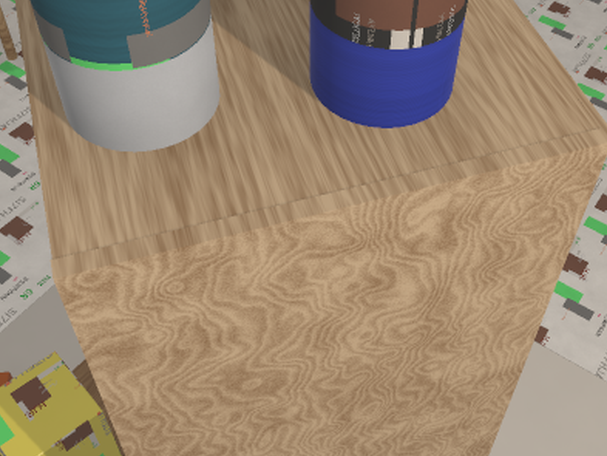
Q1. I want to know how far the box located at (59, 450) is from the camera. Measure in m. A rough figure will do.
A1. About 0.67 metres.

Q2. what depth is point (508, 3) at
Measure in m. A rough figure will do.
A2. About 0.37 metres.

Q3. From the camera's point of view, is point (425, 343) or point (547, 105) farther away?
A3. Point (425, 343).

